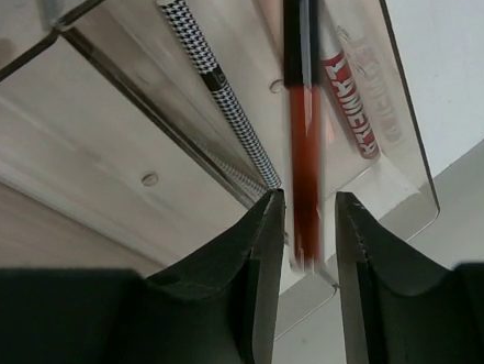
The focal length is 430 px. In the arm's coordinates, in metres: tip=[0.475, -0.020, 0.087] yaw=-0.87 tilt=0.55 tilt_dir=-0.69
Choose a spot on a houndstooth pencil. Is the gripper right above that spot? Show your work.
Houndstooth pencil: pixel (218, 97)
Going straight down, the gripper lands at: (228, 92)
Offset right in the image ≈ -0.006 m
Offset up in the image ≈ -0.002 m
Image right, in the arm's axes = (cos(yaw), sin(yaw)) = (cos(-0.87), sin(-0.87)) = (0.645, -0.764)
Image up, in the arm's axes = (-sin(yaw), cos(yaw)) = (0.764, 0.645)
Move = offset right * image right + offset up * image up = -0.006 * (0.645, -0.764) + (-0.002) * (0.764, 0.645) = (-0.005, 0.003) m
Target = tip + move = (0.475, -0.020) + (-0.005, 0.003) = (0.470, -0.017) m
Length of the move = sqrt((-0.005)^2 + 0.003^2) = 0.006 m
Lined up (within 0.02 m)? 0.006 < 0.02, so yes
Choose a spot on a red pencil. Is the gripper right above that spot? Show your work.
Red pencil: pixel (301, 97)
Going straight down, the gripper lands at: (228, 92)
Offset right in the image ≈ 0.003 m
Offset up in the image ≈ 0.038 m
Image right, in the arm's axes = (cos(yaw), sin(yaw)) = (cos(-0.87), sin(-0.87)) = (0.645, -0.764)
Image up, in the arm's axes = (-sin(yaw), cos(yaw)) = (0.764, 0.645)
Move = offset right * image right + offset up * image up = 0.003 * (0.645, -0.764) + 0.038 * (0.764, 0.645) = (0.031, 0.022) m
Target = tip + move = (0.475, -0.020) + (0.031, 0.022) = (0.506, 0.002) m
Length of the move = sqrt(0.031^2 + 0.022^2) = 0.038 m
Lined up (within 0.02 m)? 0.038 >= 0.02, so no
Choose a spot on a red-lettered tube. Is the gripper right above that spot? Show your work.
Red-lettered tube: pixel (351, 103)
Going straight down, the gripper lands at: (228, 92)
Offset right in the image ≈ 0.063 m
Offset up in the image ≈ -0.029 m
Image right, in the arm's axes = (cos(yaw), sin(yaw)) = (cos(-0.87), sin(-0.87)) = (0.645, -0.764)
Image up, in the arm's axes = (-sin(yaw), cos(yaw)) = (0.764, 0.645)
Move = offset right * image right + offset up * image up = 0.063 * (0.645, -0.764) + (-0.029) * (0.764, 0.645) = (0.018, -0.067) m
Target = tip + move = (0.475, -0.020) + (0.018, -0.067) = (0.493, -0.087) m
Length of the move = sqrt(0.018^2 + (-0.067)^2) = 0.069 m
Lined up (within 0.02 m)? 0.069 >= 0.02, so no
